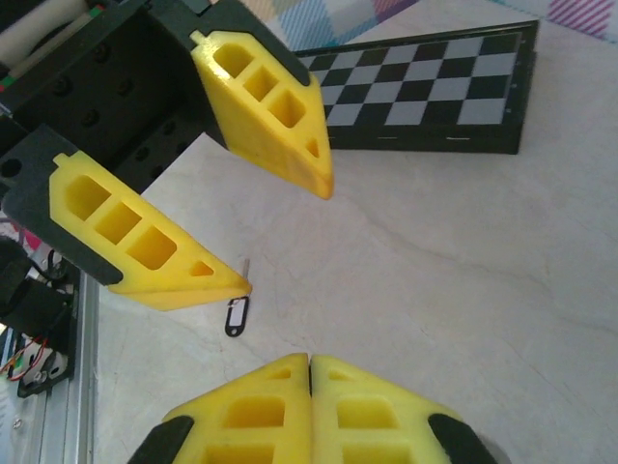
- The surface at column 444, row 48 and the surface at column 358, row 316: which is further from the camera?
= surface at column 444, row 48
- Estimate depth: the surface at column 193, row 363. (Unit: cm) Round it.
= 39
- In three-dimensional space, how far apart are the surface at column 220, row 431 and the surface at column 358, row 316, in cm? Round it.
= 30
